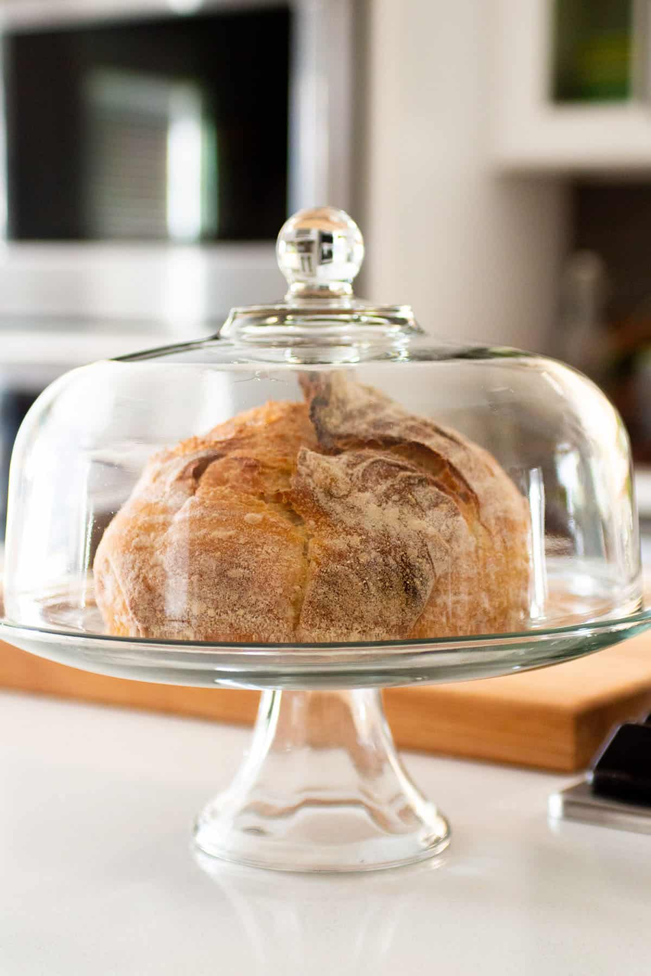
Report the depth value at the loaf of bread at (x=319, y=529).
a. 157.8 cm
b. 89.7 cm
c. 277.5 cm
b

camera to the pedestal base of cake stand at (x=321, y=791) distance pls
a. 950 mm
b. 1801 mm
a

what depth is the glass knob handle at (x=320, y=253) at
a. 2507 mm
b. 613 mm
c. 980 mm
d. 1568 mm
c

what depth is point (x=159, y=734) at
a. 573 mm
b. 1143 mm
b

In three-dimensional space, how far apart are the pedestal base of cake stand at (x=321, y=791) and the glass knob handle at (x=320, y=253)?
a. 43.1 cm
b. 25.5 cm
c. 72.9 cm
b

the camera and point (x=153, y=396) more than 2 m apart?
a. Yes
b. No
b

